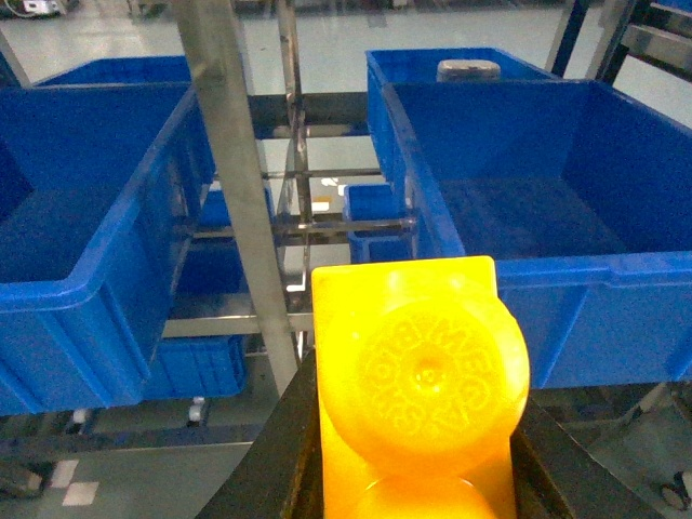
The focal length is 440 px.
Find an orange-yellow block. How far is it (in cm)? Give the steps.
Location: (416, 384)
Edges: (318, 396), (529, 385)
Size in pixels = √((529 − 318)² + (396 − 385)²) = 211 px
Real size ≈ 3.2 cm
Depth = focal length × real size / size in pixels = 440 × 3.2 / 211 = 6.7 cm
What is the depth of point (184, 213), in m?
0.61
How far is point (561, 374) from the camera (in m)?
0.42
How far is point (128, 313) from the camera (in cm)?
40.5
